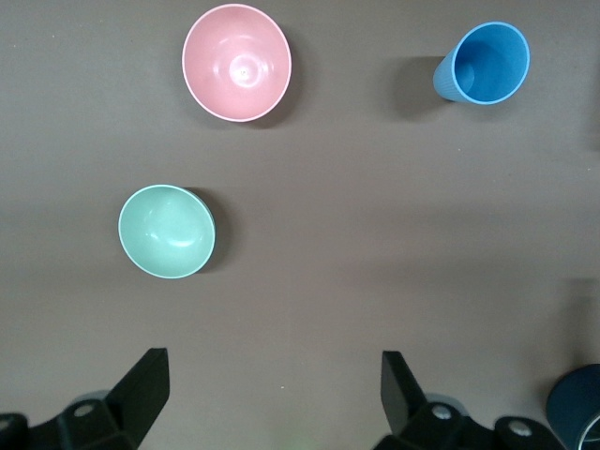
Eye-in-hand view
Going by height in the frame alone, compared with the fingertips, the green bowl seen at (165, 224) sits higher.
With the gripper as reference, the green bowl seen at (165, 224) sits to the left.
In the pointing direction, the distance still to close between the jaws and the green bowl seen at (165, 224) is 15.1 inches.
